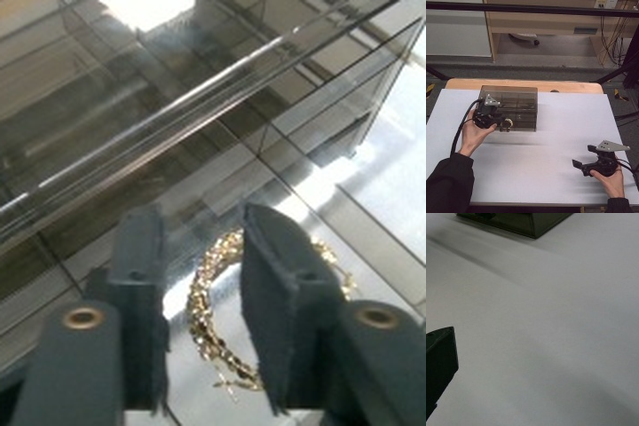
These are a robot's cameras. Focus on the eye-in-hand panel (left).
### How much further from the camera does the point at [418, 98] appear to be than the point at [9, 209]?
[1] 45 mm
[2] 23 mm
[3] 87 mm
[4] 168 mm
4

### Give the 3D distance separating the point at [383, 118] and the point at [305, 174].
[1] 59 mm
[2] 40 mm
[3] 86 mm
1

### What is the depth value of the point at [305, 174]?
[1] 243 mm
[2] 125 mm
1

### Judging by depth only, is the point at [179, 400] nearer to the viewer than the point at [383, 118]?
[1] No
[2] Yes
2

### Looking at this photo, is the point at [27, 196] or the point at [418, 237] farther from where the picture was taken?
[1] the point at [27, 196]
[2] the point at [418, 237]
2

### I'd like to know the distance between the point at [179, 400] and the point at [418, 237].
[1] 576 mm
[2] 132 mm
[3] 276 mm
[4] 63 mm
2

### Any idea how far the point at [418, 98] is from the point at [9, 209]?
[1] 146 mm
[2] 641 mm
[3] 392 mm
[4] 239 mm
4

